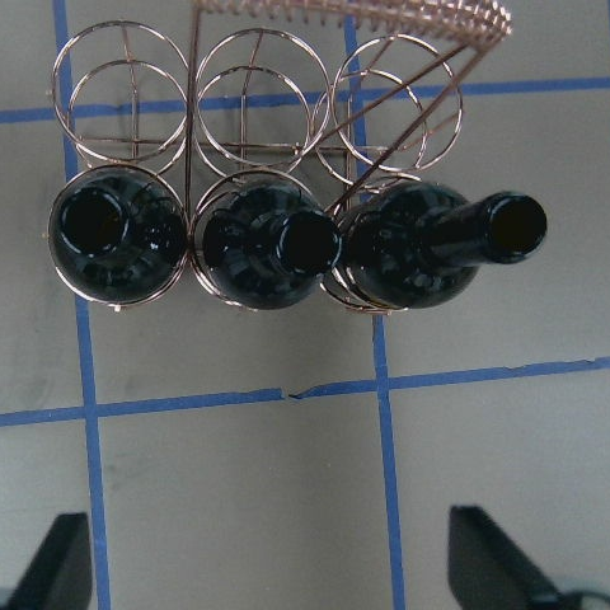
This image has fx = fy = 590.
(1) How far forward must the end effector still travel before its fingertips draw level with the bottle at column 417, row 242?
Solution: Something like 14.8 centimetres.
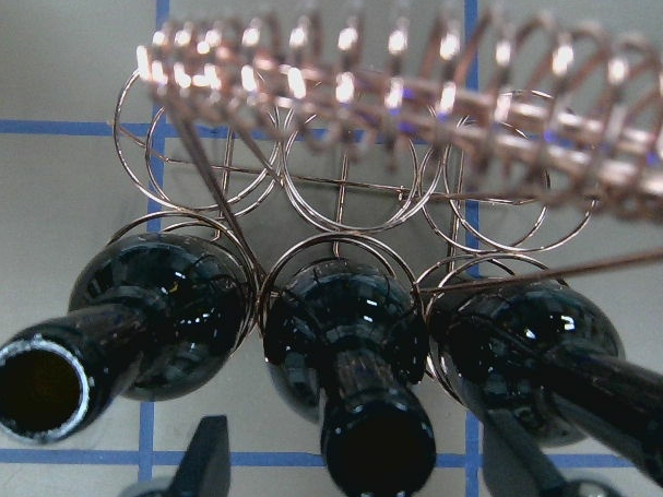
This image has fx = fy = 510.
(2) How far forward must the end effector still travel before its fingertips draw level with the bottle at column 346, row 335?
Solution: Something like 3.0 centimetres.
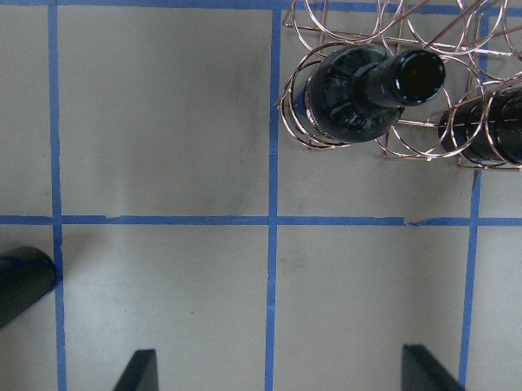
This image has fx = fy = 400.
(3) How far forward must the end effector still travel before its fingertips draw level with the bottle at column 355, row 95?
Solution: Something like 11.6 centimetres.
